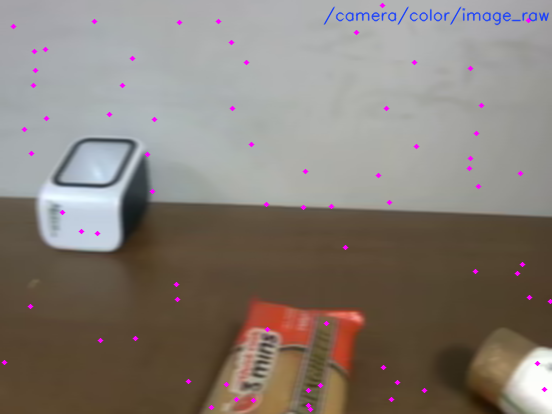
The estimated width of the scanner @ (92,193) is 11.7 cm.
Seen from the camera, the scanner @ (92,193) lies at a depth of 50.5 cm.
